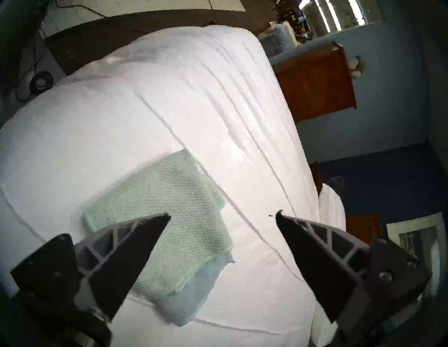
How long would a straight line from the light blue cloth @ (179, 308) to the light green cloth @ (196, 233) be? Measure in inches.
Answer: 3.9
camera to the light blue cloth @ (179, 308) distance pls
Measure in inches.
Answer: 7.5
